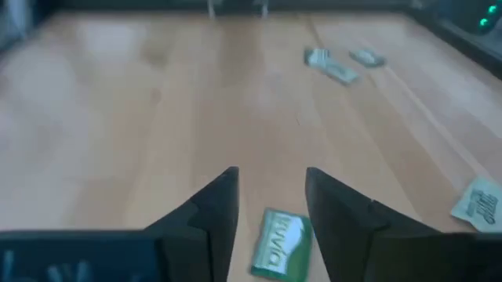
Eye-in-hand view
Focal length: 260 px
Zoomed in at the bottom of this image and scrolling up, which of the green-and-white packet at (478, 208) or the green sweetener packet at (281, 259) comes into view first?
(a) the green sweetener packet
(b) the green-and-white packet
(a)
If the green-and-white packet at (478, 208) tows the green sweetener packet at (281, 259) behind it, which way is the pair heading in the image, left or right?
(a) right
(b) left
(a)
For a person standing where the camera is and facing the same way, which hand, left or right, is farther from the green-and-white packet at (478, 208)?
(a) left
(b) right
(a)
